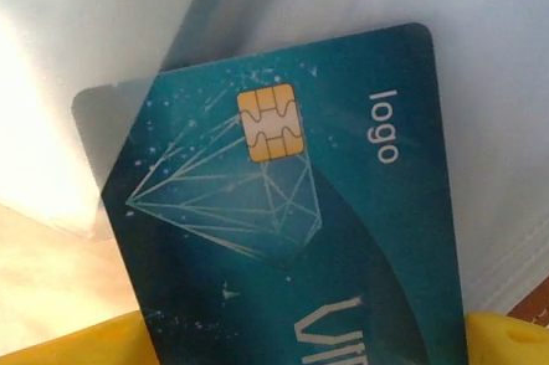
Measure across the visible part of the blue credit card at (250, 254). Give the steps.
Real size ≈ 5.2 cm
Opposite edges: (128, 268), (452, 232)
Size in the image = sqrt((452 - 128)^2 + (268 - 232)^2) = 326 px
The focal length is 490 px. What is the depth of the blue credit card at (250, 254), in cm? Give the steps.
Distance = focal length * real size / size in the image = 490 * 5.2 / 326 = 7.8 cm
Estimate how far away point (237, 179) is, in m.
0.074
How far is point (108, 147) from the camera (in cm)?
7.1
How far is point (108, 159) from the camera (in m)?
0.071
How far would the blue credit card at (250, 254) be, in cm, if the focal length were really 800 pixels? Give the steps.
Distance = focal length * real size / size in the image = 800 * 5.2 / 326 = 12.8 cm
